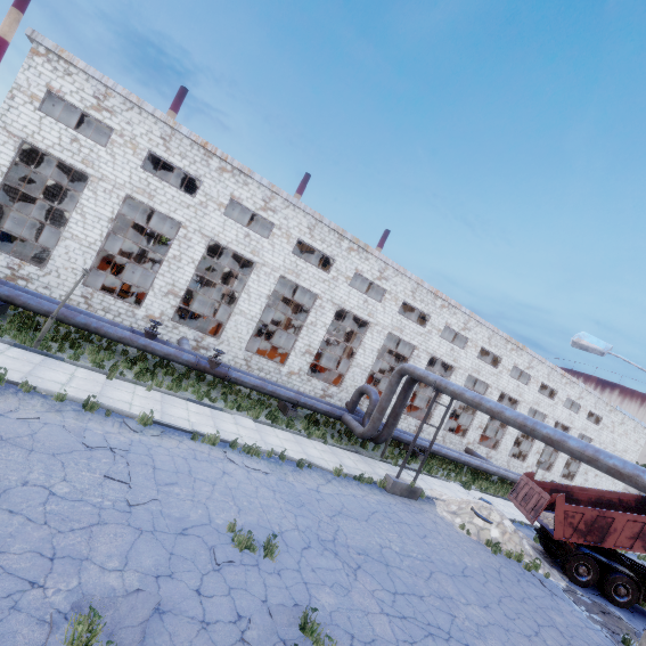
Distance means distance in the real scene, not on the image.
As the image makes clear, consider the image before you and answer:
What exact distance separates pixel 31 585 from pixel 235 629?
3087mm

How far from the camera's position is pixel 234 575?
7100 mm

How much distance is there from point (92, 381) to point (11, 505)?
22.5 feet

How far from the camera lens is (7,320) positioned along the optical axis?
552 inches

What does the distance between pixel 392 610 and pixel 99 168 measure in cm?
2120

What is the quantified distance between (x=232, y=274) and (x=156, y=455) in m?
59.3

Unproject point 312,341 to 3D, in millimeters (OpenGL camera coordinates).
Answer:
(-653, -1193, -24018)

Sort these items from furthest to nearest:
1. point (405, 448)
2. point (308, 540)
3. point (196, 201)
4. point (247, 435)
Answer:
point (405, 448)
point (196, 201)
point (247, 435)
point (308, 540)

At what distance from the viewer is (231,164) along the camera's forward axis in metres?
20.0

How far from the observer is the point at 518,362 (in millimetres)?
32133

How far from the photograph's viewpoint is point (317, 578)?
8.12 meters

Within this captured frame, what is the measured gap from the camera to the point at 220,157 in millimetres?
19821

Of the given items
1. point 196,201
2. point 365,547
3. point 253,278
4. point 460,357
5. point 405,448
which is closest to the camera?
point 365,547

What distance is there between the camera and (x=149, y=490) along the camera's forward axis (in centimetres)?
838

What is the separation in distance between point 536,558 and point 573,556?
197 cm

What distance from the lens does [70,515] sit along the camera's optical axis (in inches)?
265

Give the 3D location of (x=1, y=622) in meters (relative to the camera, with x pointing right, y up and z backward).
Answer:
(-4.02, -3.75, -4.64)

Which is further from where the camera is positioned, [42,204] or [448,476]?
[42,204]

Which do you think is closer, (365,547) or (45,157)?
(365,547)

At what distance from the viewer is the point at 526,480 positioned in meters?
17.4

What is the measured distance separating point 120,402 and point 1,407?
340 cm

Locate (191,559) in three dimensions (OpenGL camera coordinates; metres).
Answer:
(-2.49, -4.52, -7.01)

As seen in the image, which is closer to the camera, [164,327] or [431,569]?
[431,569]
